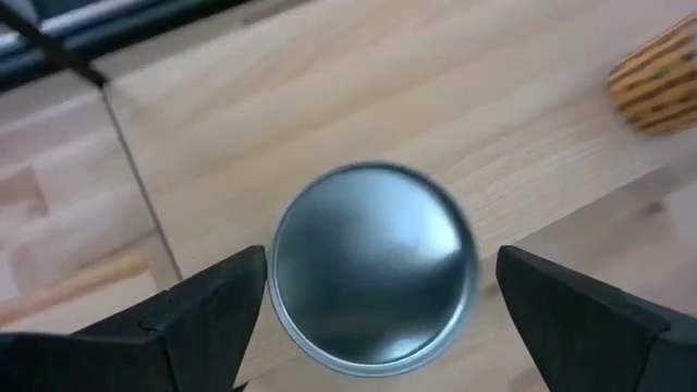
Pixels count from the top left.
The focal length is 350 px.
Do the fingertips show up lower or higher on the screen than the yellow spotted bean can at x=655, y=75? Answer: lower
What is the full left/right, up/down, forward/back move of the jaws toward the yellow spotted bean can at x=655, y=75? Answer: 166 millimeters right / 54 millimeters up / 120 millimeters forward
